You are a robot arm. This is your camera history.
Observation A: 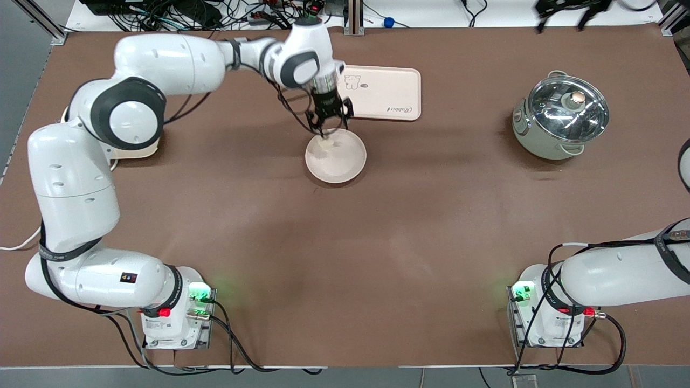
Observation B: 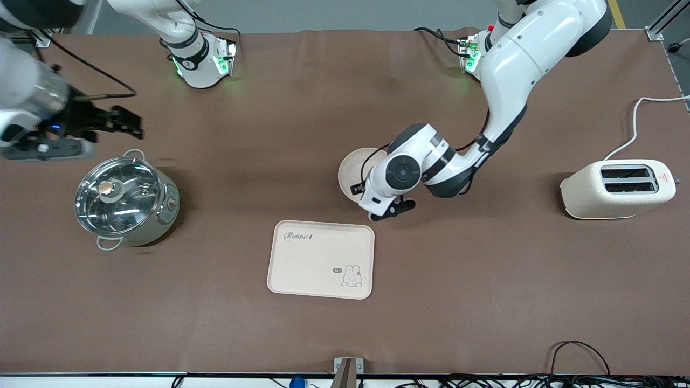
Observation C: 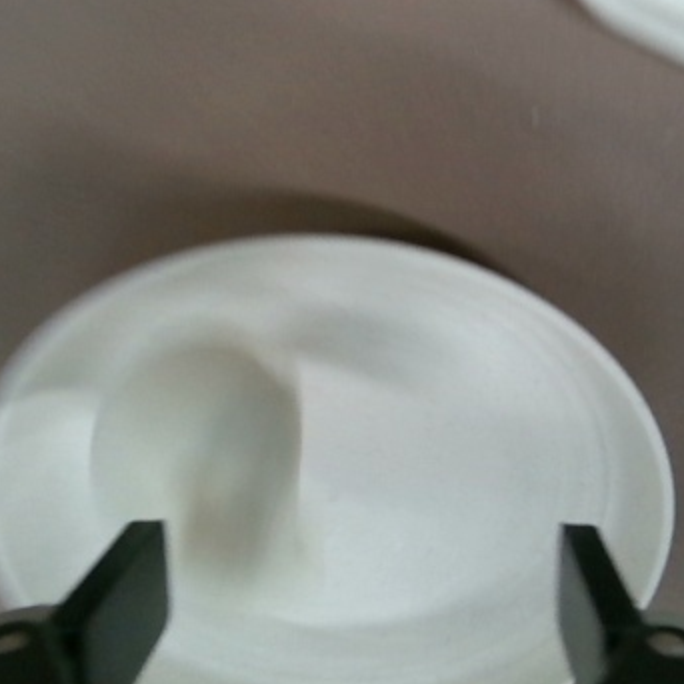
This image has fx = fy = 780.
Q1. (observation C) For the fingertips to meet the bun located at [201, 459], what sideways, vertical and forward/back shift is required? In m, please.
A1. 0.052 to the left, 0.005 up and 0.067 forward

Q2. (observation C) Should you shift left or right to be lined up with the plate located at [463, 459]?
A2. right

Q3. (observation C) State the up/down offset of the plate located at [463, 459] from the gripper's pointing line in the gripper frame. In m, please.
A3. 0.005 up

